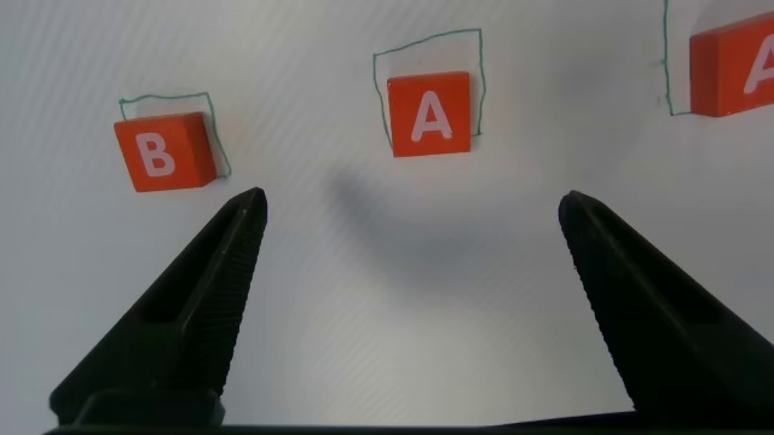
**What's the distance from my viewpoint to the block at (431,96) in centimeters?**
14.2 cm

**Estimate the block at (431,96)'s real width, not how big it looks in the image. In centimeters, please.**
2.9 cm

